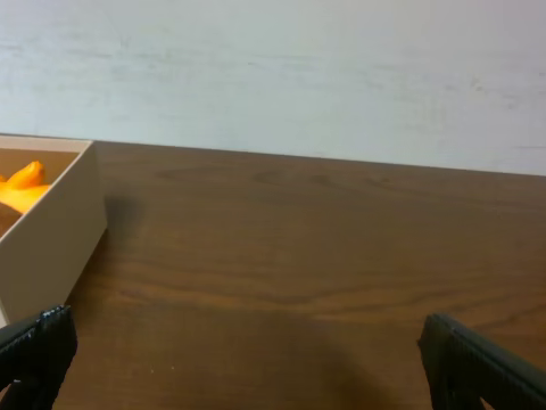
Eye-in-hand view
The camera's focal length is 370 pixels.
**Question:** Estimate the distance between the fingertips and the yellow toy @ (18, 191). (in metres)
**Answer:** 0.325m

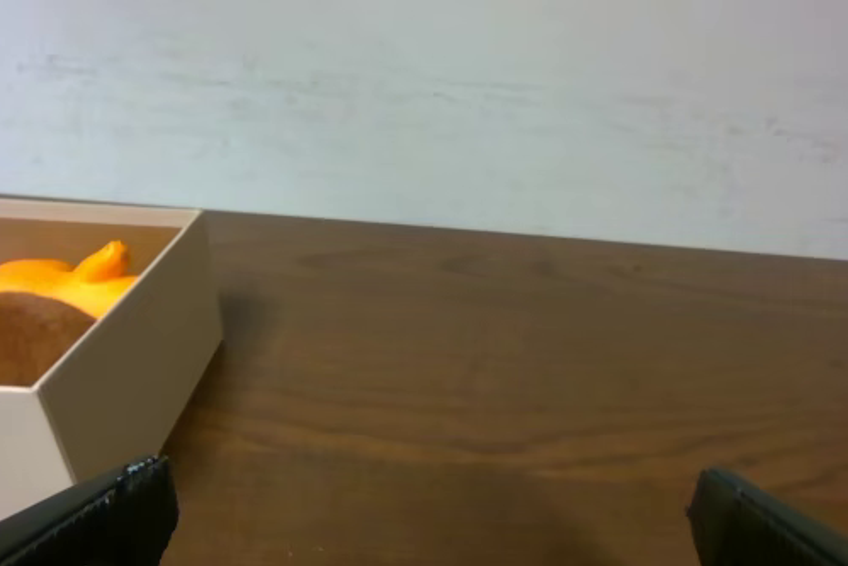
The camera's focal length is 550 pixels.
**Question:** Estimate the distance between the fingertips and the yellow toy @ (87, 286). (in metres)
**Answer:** 0.326m

